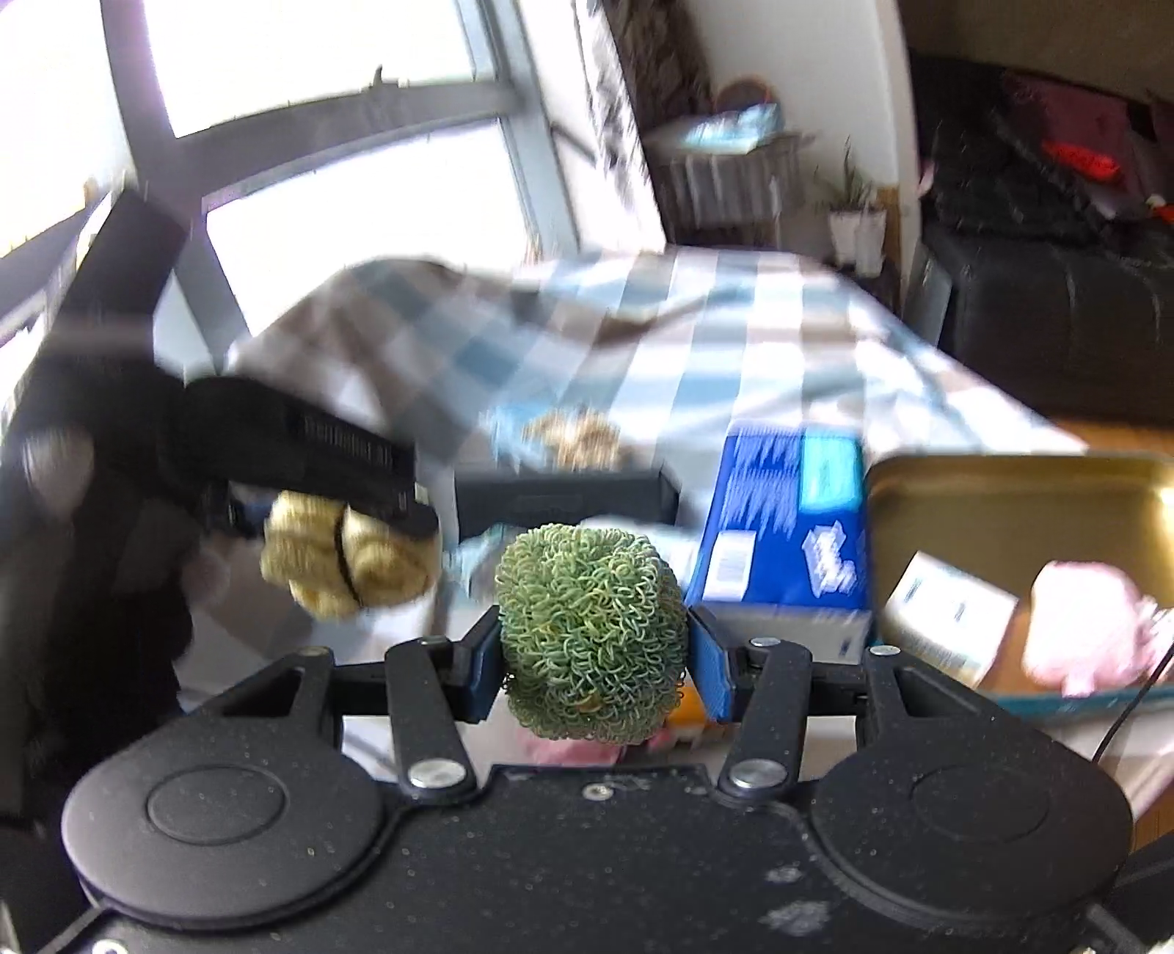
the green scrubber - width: 4 centimeters
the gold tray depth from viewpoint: 32 centimeters
